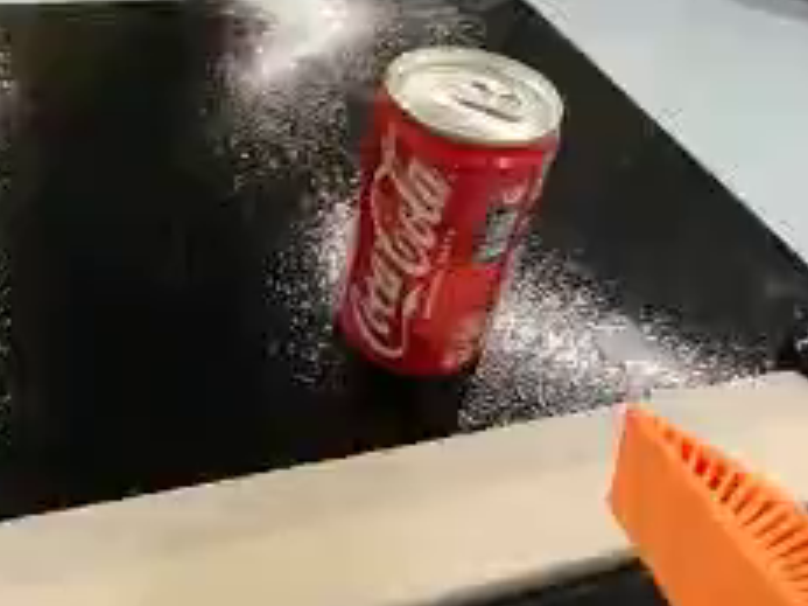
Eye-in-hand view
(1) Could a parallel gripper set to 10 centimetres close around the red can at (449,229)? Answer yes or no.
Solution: yes
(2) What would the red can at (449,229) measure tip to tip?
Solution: I'd put the red can at (449,229) at 11.4 centimetres.
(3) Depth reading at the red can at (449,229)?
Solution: It's about 25.3 centimetres away.
